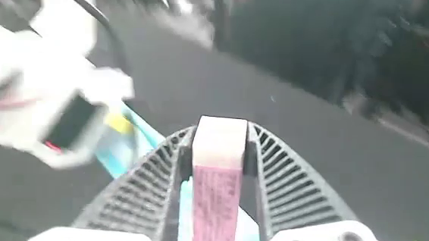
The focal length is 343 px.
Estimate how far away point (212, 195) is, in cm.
12.7
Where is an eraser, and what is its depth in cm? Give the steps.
Pixel: (217, 183)
Edge pixels: (192, 185), (240, 191)
Apparent size = sqrt((240 - 192)^2 + (191 - 185)^2) = 48 px
Real size: about 1.7 cm
Depth = focal length * real size / apparent size = 343 * 1.7 / 48 = 12.1 cm
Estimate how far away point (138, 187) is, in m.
0.09
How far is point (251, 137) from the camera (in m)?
0.12
